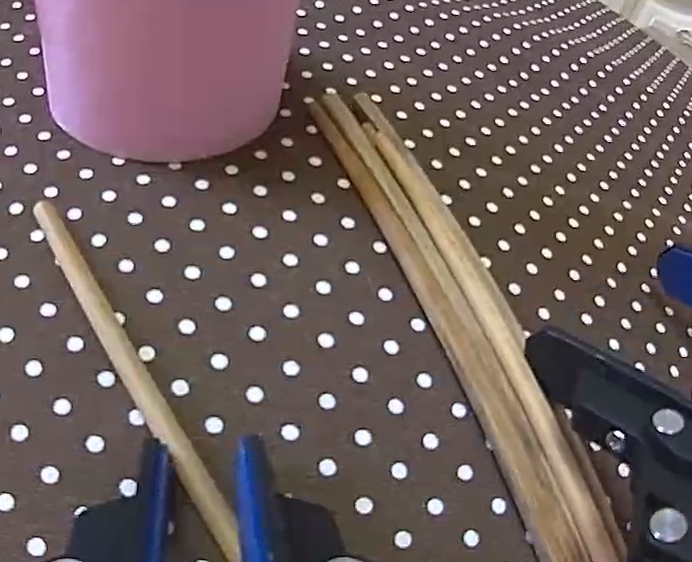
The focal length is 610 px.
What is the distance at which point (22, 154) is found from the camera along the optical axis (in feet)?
0.582

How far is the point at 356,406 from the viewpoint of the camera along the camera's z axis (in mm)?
157

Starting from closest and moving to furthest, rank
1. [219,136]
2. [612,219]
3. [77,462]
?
[77,462] → [219,136] → [612,219]

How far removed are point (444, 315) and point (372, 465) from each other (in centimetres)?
5.2

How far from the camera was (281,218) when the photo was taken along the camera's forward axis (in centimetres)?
18.8

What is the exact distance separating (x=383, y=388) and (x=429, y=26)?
8.18 inches

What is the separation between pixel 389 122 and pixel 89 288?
0.440ft

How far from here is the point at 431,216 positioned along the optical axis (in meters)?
0.201

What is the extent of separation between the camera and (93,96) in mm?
169

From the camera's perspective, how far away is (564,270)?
0.689ft

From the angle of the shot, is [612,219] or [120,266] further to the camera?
[612,219]

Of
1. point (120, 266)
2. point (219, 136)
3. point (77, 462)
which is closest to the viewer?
point (77, 462)

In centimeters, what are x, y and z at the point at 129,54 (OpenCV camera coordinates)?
(-5.8, -6.4, 15.4)

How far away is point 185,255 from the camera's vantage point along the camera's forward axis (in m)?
0.170

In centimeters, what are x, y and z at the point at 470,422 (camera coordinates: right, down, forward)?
(3.6, 3.8, 16.3)

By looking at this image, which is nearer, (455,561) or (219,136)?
(455,561)

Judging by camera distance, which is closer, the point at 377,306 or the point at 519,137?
the point at 377,306

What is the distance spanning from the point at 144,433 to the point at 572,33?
1.130 feet

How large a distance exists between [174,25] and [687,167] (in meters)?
0.274

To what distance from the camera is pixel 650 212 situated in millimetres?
251

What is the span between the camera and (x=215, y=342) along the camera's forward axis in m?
0.156

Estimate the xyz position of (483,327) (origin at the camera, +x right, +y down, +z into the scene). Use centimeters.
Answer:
(4.1, 1.3, 17.8)

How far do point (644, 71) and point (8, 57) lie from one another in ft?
1.197
